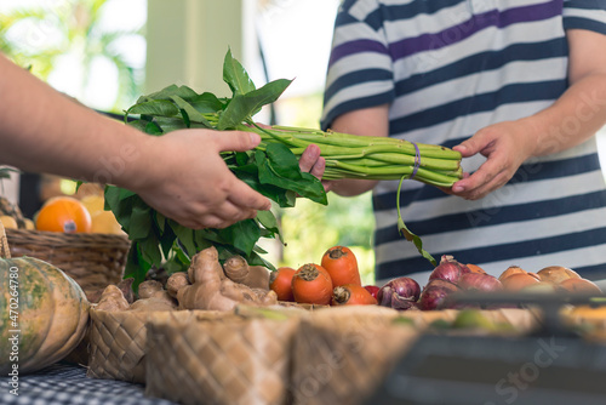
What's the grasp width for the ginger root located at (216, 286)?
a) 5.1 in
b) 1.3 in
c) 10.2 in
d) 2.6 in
d
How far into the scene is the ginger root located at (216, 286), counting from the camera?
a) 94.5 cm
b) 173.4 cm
a
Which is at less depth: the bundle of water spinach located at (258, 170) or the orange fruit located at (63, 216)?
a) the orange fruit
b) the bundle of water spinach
b
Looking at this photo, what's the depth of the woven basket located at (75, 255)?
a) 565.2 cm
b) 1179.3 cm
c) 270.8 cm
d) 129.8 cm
d
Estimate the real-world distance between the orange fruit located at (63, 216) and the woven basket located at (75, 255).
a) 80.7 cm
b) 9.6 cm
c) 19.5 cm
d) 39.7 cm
b
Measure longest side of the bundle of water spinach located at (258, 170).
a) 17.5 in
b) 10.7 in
a
